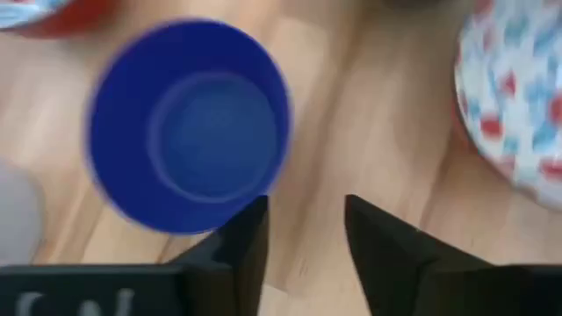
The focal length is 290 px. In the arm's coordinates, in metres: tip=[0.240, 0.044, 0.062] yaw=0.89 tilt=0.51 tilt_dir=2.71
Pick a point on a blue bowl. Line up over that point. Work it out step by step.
Blue bowl: at (190, 127)
Spot straight below the gripper: (316, 206)
Error right in the picture: about -0.087 m
Error up in the picture: about 0.055 m
Picture right, in the arm's axes = (cos(yaw), sin(yaw)) = (cos(0.89), sin(0.89)) = (0.629, 0.777)
Picture up, in the arm's axes = (-sin(yaw), cos(yaw)) = (-0.777, 0.629)
Move = error right * picture right + error up * picture up = -0.087 * (0.629, 0.777) + 0.055 * (-0.777, 0.629) = (-0.097, -0.033) m
Goal = tip + move = (0.240, 0.044) + (-0.097, -0.033) = (0.143, 0.011) m
Distance to move = sqrt((-0.097)^2 + (-0.033)^2) = 0.102 m
Already lined up (within 0.02 m)? 0.102 >= 0.02, so no
